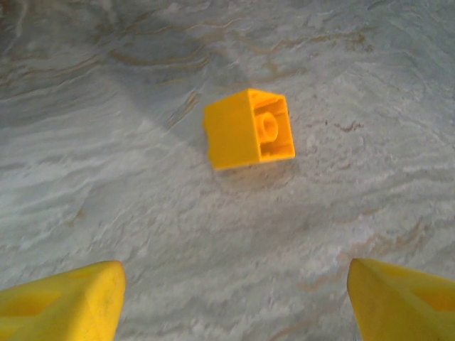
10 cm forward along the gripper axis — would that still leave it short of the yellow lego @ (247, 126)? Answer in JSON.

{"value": false}

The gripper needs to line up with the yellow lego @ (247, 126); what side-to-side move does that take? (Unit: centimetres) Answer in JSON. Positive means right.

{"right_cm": 0.5}

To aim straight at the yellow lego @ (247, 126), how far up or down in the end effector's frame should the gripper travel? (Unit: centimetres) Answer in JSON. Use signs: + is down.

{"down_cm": -3.8}

